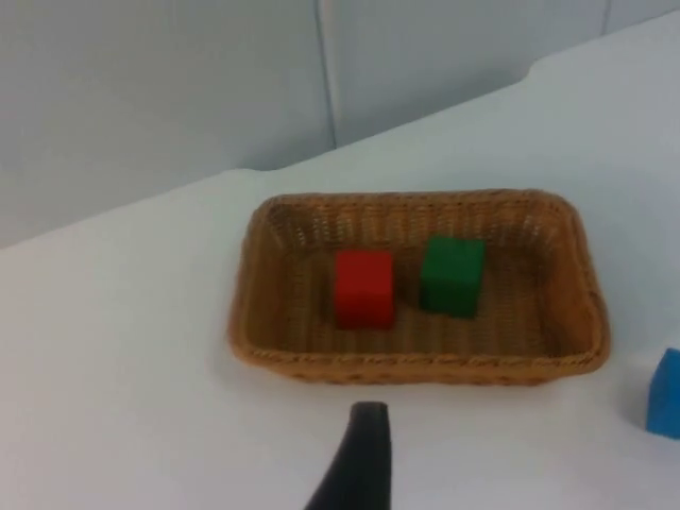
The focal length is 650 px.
**Question:** What's the range from the camera to the point at (x=46, y=209)?
**Answer:** About 68.2 centimetres.

**Question:** Order the point at (x=371, y=71) and the point at (x=594, y=358) by distance to the camera: which is closest?
**Answer:** The point at (x=594, y=358).

**Question:** Between the point at (x=373, y=356) and the point at (x=408, y=282), what's closest to the camera?
**Answer:** The point at (x=373, y=356).

**Question:** Compute the norm of the vector from the point at (x=46, y=209) to the point at (x=291, y=311).
**Answer:** About 29.5 centimetres.

**Question:** Tell me how far into the scene the point at (x=47, y=162) sits, measured from the camera.
**Answer:** About 64.6 centimetres.

**Question:** need distance the point at (x=47, y=162) to the point at (x=373, y=356)
**Answer:** About 39.0 centimetres.

**Question:** Distance from the point at (x=371, y=71) to the point at (x=594, y=358)?
**Answer:** About 42.5 centimetres.

**Question:** Along the viewing direction, how far away is the point at (x=291, y=311)?
**Answer:** About 58.8 centimetres.

